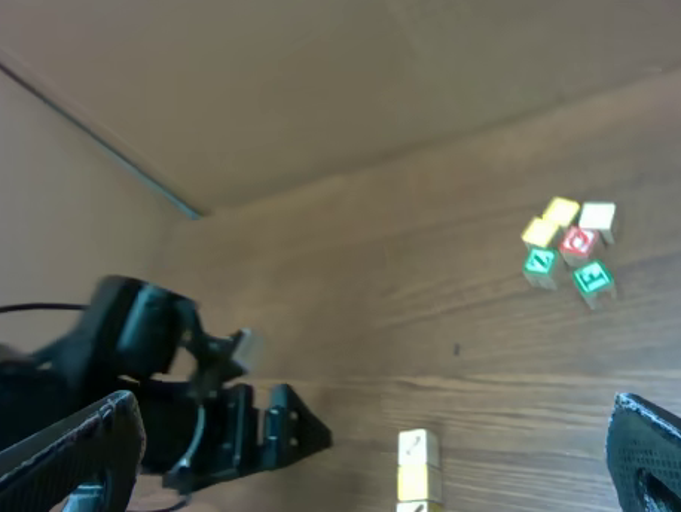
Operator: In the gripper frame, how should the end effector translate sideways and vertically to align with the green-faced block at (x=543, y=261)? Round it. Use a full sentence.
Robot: The alignment correction needed for the green-faced block at (x=543, y=261) in gripper coordinates is 17cm to the right and 15cm down.
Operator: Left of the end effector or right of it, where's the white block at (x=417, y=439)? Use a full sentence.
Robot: To bring the tool in line with the white block at (x=417, y=439), nudge it right.
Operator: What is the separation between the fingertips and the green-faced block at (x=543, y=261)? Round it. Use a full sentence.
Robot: The Euclidean distance from the gripper fingertips to the green-faced block at (x=543, y=261) is 43cm.
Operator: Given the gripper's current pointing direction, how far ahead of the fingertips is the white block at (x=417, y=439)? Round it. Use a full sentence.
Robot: Measured along the approach axis, the fingertips are short of the white block at (x=417, y=439) by 27cm.
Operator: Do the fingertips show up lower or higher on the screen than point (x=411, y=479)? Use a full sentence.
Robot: The fingertips are higher in the picture.
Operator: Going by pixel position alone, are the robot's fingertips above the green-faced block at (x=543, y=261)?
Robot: No.
